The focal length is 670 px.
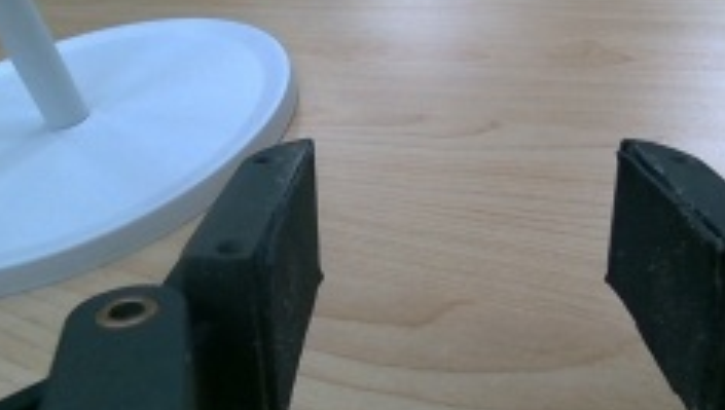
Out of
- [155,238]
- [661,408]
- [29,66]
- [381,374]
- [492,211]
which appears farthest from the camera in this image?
[29,66]

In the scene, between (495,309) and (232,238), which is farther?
(495,309)

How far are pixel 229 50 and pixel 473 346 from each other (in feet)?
0.728

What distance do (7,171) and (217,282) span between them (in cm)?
26.0

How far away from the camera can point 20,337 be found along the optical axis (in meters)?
0.229

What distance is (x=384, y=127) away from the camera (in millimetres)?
286

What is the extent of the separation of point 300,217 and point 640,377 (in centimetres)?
11.5

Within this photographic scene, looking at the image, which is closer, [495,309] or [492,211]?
[495,309]

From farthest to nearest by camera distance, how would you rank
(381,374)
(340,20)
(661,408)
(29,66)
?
1. (340,20)
2. (29,66)
3. (381,374)
4. (661,408)

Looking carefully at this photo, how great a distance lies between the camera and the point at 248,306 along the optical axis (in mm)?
77

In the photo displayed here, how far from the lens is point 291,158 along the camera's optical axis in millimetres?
104

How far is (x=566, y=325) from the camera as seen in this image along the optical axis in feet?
0.613

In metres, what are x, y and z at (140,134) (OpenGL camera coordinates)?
(-0.095, 0.031, -0.300)

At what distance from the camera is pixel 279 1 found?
42.3cm

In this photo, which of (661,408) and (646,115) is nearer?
(661,408)

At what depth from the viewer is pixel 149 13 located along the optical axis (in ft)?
1.467

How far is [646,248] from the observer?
0.092 metres

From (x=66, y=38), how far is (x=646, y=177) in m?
0.429

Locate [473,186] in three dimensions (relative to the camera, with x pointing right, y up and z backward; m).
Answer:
(0.041, 0.007, -0.244)

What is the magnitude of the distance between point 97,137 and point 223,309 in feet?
0.829

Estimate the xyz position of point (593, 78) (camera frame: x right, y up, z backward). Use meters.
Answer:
(0.102, 0.056, -0.286)

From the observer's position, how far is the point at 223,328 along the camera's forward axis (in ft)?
0.254

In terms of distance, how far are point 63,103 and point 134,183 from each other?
74 millimetres
